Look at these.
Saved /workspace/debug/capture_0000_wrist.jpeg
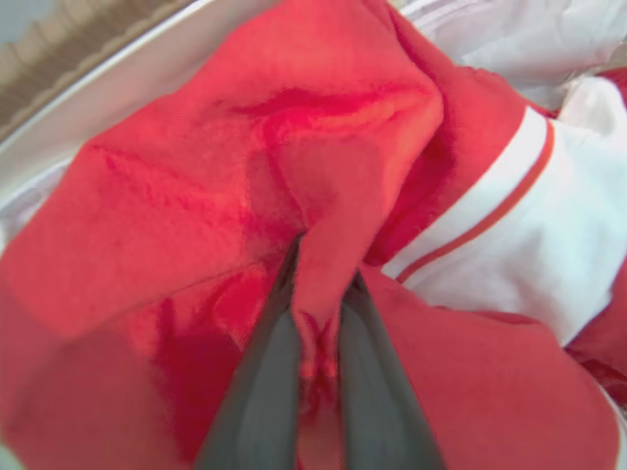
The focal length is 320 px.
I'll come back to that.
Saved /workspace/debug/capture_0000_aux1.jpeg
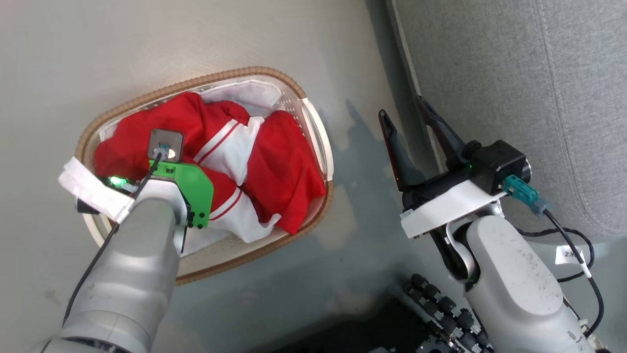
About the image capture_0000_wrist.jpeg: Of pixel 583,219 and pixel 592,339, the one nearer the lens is pixel 583,219.
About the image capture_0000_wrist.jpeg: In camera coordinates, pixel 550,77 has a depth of 5.5 in.
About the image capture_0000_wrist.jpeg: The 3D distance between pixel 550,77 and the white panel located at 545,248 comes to 3.9 in.
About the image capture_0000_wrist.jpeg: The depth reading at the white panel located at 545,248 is 3.6 in.
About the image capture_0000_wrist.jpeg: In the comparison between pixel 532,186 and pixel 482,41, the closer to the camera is pixel 532,186.
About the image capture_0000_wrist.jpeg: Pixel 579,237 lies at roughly 3.6 in from the camera.
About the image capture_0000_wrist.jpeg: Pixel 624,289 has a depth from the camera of 3.9 in.
